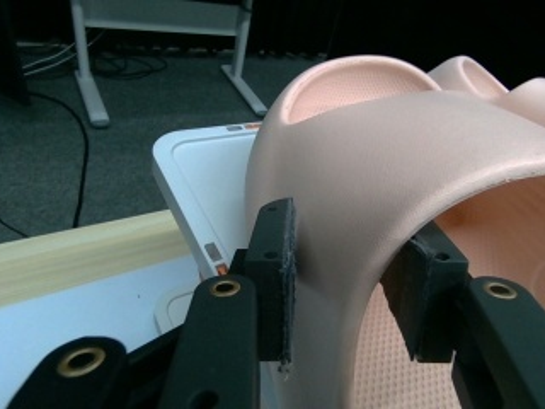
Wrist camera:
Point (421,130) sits 9.5 cm from the camera.
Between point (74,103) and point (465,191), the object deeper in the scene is point (74,103).
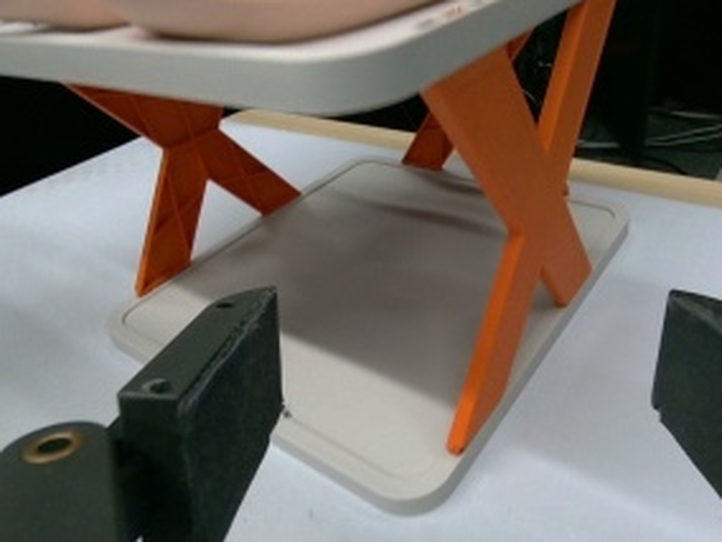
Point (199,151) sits 36.5 cm from the camera.
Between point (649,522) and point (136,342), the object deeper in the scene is point (136,342).
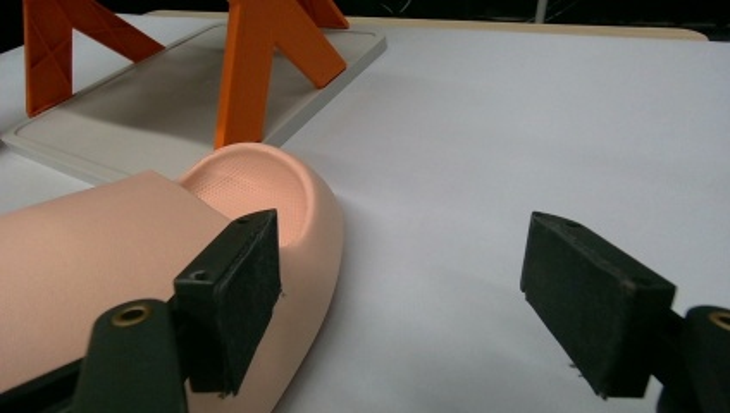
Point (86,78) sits 41.0 cm from the camera.
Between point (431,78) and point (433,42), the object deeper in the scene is point (433,42).
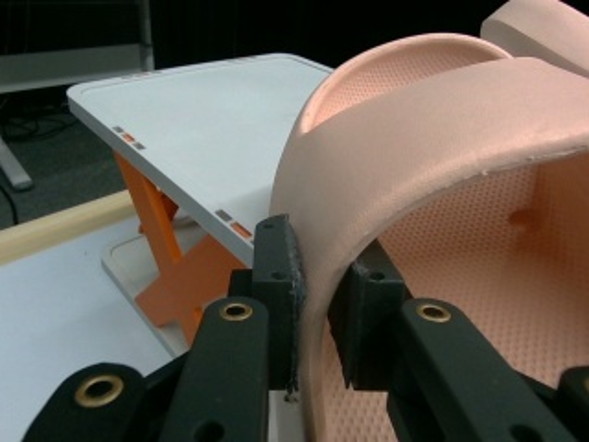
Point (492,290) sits 17.8 cm from the camera.
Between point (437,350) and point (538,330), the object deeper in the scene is point (538,330).
